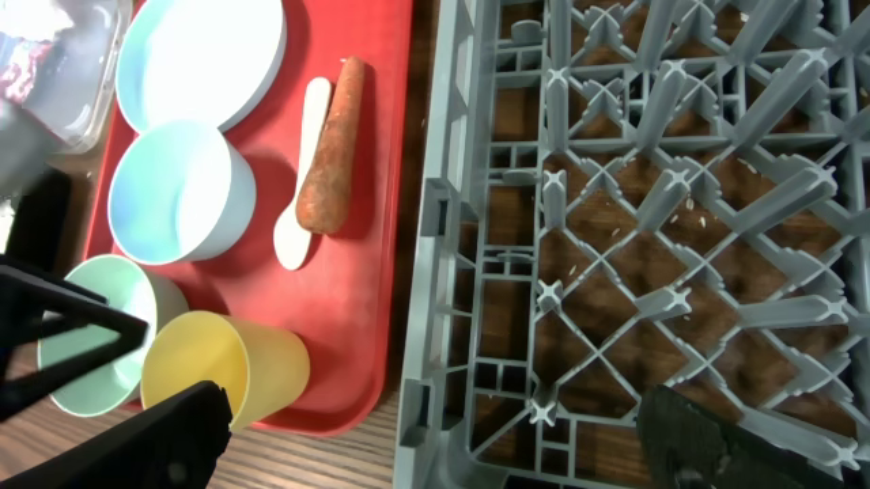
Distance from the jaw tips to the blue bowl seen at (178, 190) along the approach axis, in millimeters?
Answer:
~294 mm.
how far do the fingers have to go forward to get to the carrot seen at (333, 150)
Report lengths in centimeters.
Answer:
~24.4 cm.
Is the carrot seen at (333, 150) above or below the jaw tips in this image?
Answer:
Above.
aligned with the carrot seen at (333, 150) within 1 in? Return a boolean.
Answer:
False
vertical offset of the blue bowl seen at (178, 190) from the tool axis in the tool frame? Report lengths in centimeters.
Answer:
4.6 cm down.
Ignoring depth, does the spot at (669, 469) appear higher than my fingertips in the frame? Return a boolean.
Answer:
False.
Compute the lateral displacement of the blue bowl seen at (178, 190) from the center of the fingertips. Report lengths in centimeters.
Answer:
22.2 cm left.
